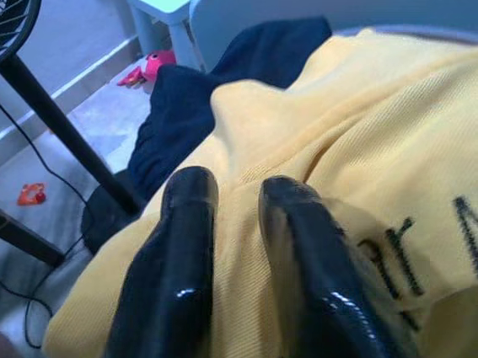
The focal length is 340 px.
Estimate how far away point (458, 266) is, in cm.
8.3
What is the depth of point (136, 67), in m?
1.269
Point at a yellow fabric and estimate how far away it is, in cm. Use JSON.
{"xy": [378, 125], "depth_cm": 11.0}
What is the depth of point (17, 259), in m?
0.957
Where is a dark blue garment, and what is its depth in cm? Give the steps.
Location: (269, 53)
Edge pixels: (133, 151), (294, 20)
Apparent span = √((294 − 133)² + (151 − 20)²) = 208 px
Actual span ≈ 15.2 cm
Depth = focal length × actual span / apparent span = 340 × 15.2 / 208 = 24.8 cm
